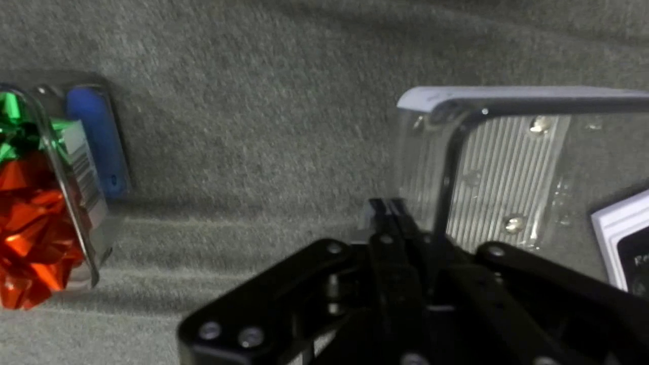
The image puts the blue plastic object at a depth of 202 mm.
